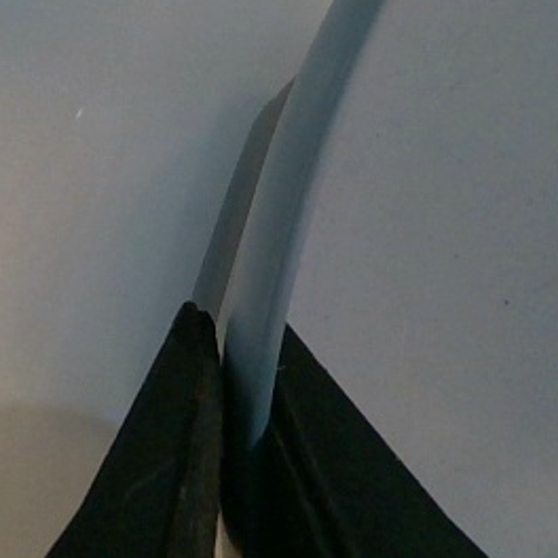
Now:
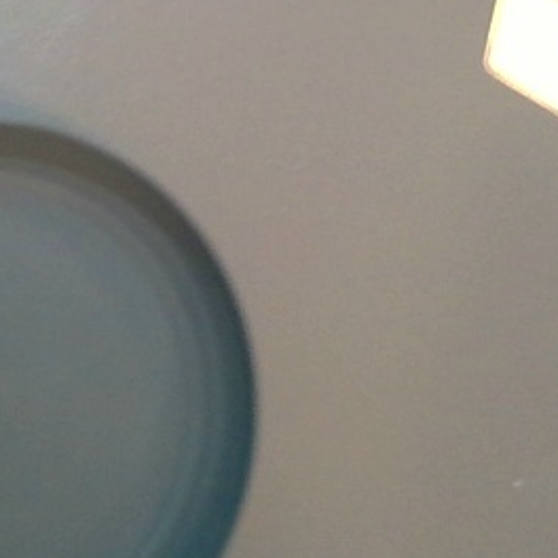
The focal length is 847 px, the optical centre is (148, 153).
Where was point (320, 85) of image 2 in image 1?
out of view
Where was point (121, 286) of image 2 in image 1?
out of view
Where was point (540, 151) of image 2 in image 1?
out of view
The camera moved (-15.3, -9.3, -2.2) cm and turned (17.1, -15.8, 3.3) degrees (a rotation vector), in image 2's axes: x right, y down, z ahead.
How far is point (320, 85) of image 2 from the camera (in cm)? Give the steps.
Same point in image 1: out of view, so can't triangulate
Depth by eye ≈ 43.1 cm
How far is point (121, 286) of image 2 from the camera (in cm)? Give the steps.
Same point in image 1: out of view, so can't triangulate
Depth by eye ≈ 34.3 cm
